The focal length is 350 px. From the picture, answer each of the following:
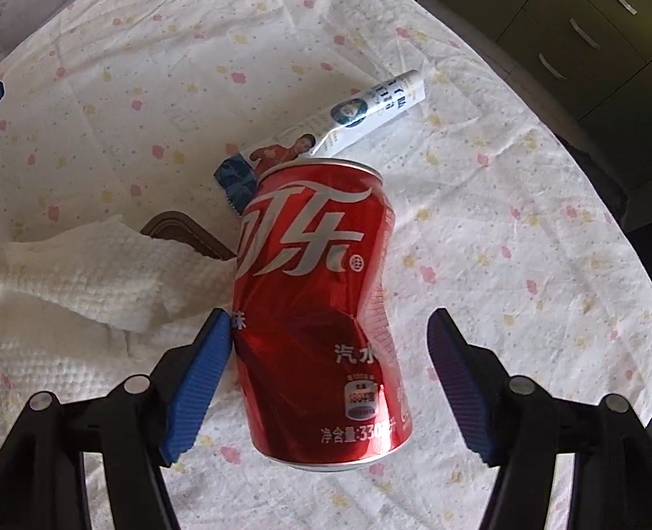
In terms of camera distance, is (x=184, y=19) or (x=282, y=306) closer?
(x=282, y=306)

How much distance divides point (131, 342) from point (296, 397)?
7.2 centimetres

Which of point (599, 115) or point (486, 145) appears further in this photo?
point (599, 115)

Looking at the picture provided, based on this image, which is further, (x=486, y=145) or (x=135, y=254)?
(x=486, y=145)

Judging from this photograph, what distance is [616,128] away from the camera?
0.944 metres

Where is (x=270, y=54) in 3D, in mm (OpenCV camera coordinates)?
(-37, -137, 201)

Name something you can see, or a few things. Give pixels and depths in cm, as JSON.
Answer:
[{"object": "dented red can", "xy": [318, 310], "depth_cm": 11.1}]

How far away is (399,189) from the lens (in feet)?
0.640

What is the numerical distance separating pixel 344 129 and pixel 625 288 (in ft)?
0.762

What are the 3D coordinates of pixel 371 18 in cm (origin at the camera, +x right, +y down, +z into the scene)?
(3.2, -17.0, 20.1)

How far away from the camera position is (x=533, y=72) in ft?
3.491

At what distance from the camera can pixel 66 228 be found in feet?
0.530

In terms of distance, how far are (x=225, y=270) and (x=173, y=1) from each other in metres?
0.225

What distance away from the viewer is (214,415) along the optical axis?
0.519 ft

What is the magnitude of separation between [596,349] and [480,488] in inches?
4.96

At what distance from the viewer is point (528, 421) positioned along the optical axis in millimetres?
63

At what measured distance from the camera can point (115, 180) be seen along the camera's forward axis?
0.171 meters

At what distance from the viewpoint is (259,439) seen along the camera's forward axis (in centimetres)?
11.2
